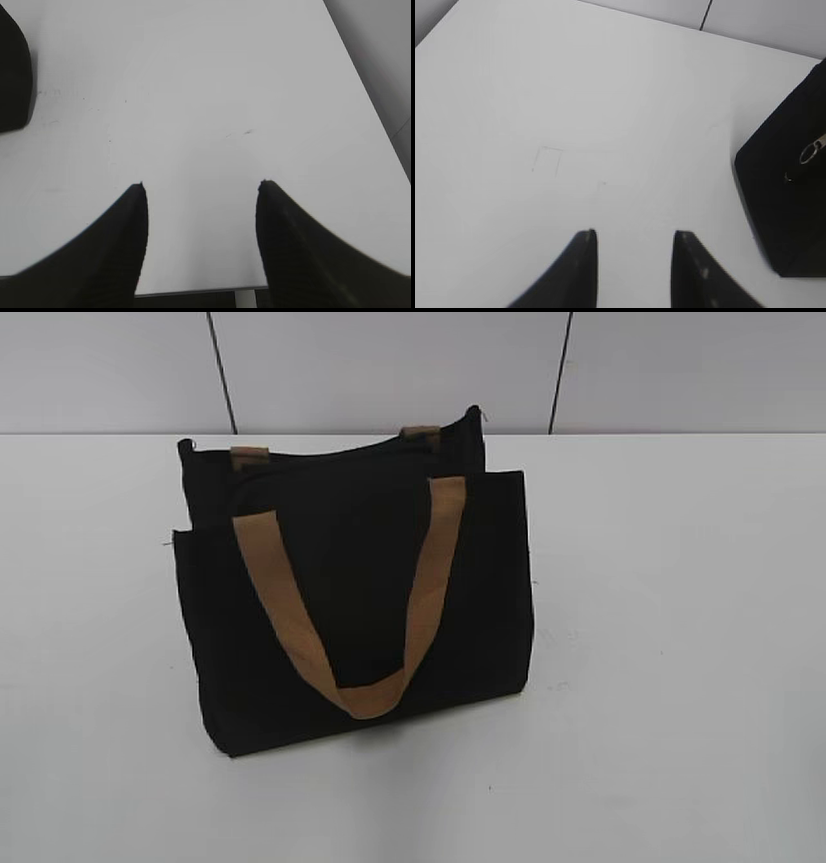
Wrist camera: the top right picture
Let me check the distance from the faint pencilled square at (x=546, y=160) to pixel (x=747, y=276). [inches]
9.1 in
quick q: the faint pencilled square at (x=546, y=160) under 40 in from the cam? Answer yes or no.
yes
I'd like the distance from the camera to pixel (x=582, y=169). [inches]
16.6 in
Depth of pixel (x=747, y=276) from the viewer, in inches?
14.7 in
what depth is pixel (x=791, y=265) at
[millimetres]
363 mm
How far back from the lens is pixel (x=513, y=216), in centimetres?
36.8 cm
